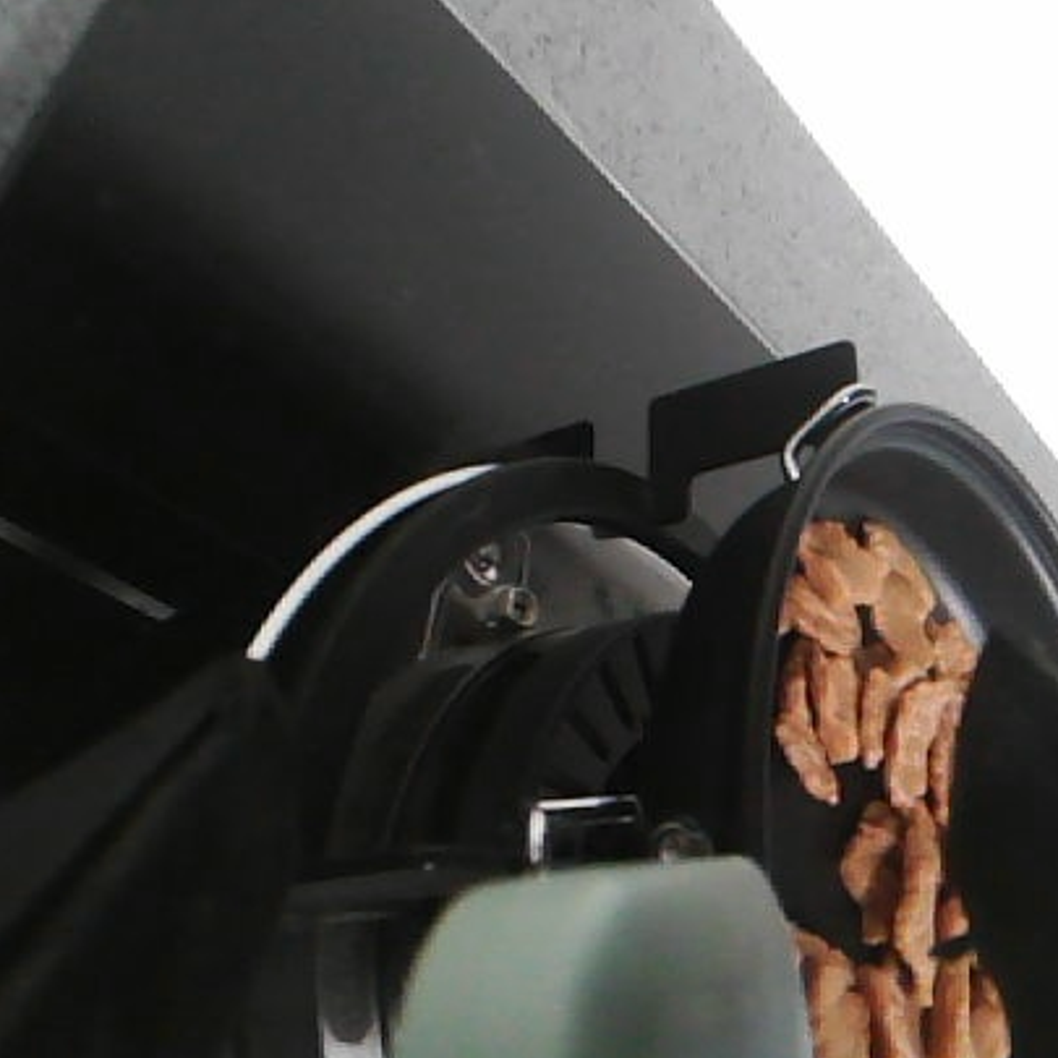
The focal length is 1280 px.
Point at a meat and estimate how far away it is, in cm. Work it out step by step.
Position in the image: (871, 868)
Edge pixels: (869, 805), (869, 944)
Size in the image = 944 - 805 = 139 px
Actual size: about 2.2 cm
Depth = focal length * actual size / size in the image = 1280 * 2.2 / 139 = 20.3 cm
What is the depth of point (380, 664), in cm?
20.1
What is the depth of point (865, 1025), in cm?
18.9
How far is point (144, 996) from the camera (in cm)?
8.4
